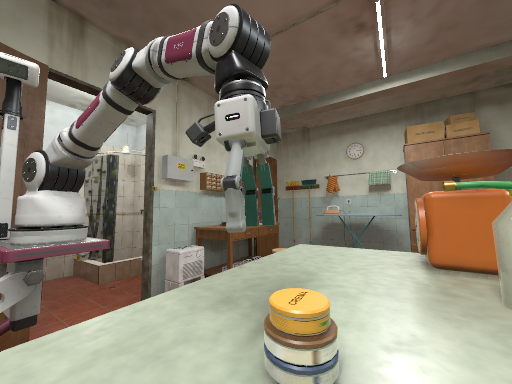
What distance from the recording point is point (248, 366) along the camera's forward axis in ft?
0.718

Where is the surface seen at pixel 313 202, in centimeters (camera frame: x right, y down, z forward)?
(113.4, 20.7, 429.4)

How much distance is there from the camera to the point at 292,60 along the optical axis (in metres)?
2.432

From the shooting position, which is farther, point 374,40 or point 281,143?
point 281,143

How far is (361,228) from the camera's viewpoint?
3.799m

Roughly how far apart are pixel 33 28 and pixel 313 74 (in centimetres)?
260.2

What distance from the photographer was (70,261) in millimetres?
3327

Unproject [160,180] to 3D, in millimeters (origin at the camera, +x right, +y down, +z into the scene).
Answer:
(-1056, -127, 2409)

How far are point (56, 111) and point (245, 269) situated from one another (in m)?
4.282

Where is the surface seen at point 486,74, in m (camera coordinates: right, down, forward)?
(2.894, -1.475, 2.734)

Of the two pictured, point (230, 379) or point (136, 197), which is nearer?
point (230, 379)

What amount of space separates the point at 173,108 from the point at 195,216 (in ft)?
4.406

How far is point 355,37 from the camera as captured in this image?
2.118m

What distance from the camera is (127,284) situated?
289.2 cm

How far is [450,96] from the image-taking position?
3.261 meters

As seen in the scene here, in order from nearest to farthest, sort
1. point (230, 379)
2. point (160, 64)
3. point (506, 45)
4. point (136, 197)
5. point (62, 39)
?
point (230, 379)
point (160, 64)
point (62, 39)
point (506, 45)
point (136, 197)

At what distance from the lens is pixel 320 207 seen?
13.822ft

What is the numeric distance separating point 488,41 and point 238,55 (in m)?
3.323

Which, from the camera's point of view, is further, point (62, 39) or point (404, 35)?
point (404, 35)

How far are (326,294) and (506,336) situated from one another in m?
0.222

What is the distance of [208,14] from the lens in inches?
72.81

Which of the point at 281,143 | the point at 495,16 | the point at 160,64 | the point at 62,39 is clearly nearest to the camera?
the point at 160,64

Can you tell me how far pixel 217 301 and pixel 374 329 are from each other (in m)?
0.240
